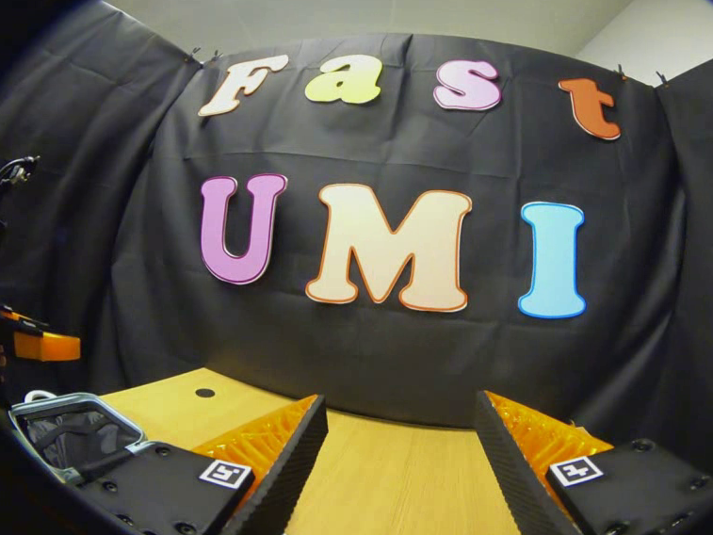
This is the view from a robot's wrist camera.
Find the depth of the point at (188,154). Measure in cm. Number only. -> 82.8
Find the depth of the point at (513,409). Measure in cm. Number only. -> 11.8
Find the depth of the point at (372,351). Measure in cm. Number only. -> 67.0
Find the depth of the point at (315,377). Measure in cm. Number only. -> 69.9
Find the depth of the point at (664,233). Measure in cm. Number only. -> 50.8
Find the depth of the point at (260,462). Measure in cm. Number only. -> 8.8
